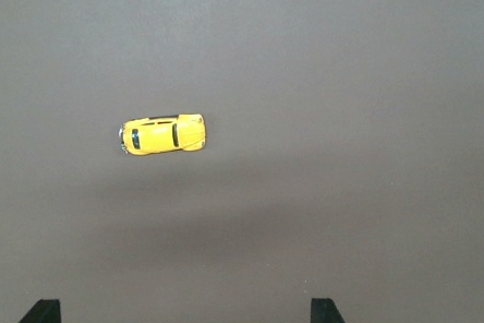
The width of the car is 0.046 m.
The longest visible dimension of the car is 0.109 m.
